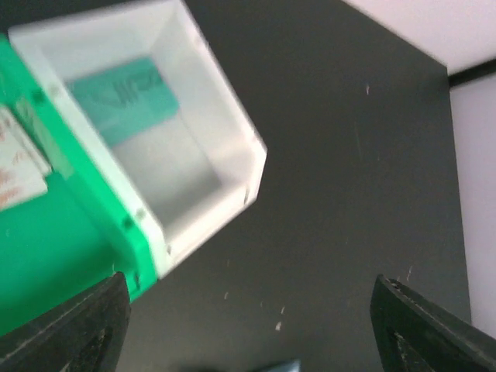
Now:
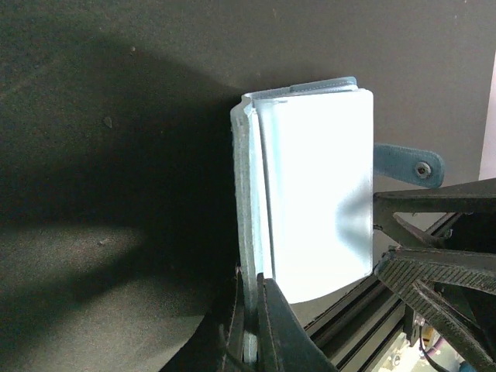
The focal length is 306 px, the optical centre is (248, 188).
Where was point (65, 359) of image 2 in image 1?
out of view
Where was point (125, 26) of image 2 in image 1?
out of view
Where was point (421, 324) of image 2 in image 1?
out of view
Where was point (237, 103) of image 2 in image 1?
out of view
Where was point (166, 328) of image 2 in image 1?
out of view
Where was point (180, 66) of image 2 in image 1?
out of view
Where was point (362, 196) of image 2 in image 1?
out of view
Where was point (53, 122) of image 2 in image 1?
out of view
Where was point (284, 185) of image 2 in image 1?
out of view
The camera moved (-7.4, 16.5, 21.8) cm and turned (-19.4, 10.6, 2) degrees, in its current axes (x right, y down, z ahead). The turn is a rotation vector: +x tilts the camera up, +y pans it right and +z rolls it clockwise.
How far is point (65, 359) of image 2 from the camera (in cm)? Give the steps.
Same point in image 1: out of view, so can't triangulate
Estimated depth ≈ 9.1 cm
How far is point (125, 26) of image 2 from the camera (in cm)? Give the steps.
Same point in image 1: out of view, so can't triangulate
Estimated depth ≈ 9.1 cm
